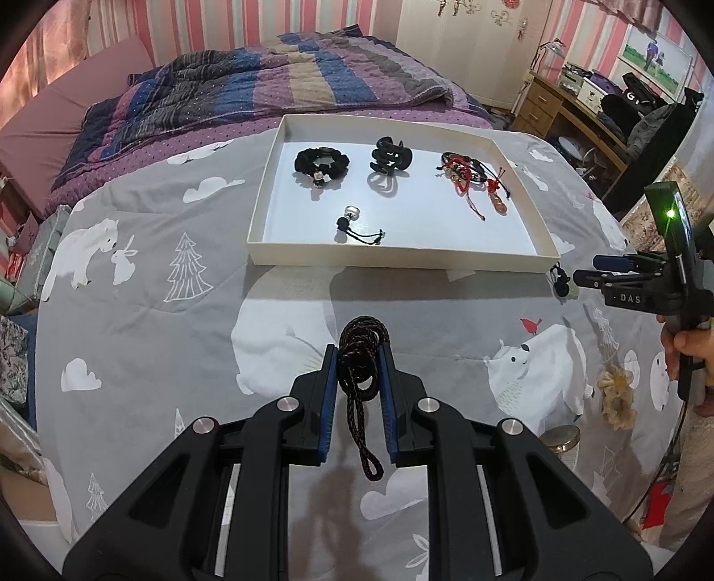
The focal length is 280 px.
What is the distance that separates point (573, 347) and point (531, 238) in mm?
147

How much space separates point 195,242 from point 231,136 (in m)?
0.807

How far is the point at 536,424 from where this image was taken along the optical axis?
0.628 ft

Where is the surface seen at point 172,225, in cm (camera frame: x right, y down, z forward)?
(-20.6, -6.7, 25.5)

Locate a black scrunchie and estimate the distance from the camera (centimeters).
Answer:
(321, 163), 30.7 centimeters

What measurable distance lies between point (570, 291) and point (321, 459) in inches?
13.83

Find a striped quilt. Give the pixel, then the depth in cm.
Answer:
(284, 84), 94.2 cm

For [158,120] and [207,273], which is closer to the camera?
[207,273]

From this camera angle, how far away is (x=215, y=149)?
328 mm

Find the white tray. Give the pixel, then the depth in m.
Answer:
(401, 261), 0.245 m

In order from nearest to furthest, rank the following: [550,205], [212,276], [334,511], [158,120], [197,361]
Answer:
1. [334,511]
2. [197,361]
3. [212,276]
4. [550,205]
5. [158,120]

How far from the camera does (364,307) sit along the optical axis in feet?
0.768

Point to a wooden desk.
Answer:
[575,107]

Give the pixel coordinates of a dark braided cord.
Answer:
[359, 370]

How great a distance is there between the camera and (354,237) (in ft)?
0.879

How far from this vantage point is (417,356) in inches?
8.53

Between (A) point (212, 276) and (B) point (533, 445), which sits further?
(A) point (212, 276)

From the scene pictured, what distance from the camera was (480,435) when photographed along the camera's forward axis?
0.065 meters

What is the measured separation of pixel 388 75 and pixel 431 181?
1.155 meters

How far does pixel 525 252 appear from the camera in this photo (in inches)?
11.44

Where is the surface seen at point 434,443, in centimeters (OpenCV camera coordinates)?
(2.1, 4.2, 6.2)

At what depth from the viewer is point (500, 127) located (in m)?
2.152

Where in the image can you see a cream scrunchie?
(619, 396)
